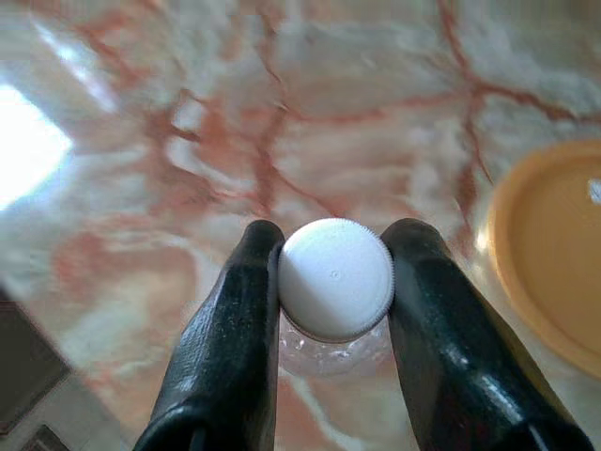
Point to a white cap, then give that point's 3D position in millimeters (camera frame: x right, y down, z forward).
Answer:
(335, 278), at (7, 12, 84)

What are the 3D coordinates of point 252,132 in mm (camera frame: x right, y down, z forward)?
(-40, -68, 291)

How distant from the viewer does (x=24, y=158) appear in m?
0.29

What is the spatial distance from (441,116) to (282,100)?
124mm

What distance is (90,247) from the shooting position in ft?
0.86

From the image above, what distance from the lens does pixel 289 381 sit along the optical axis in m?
0.22

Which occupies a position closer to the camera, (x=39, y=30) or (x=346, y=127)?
(x=346, y=127)

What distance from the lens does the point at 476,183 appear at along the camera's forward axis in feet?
0.88

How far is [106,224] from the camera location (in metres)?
0.27

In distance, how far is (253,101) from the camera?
30.3 cm

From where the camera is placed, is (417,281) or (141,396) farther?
(141,396)

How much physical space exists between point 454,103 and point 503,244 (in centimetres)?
15.1

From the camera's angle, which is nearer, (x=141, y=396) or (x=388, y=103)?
(x=141, y=396)

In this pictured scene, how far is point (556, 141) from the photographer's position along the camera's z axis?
0.920 feet

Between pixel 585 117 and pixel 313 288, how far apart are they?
1.008 feet

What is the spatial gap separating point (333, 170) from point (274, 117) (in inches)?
2.55

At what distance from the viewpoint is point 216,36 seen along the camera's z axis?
1.090 ft

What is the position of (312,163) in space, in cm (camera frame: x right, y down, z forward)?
(0.6, -4.4, 27.9)
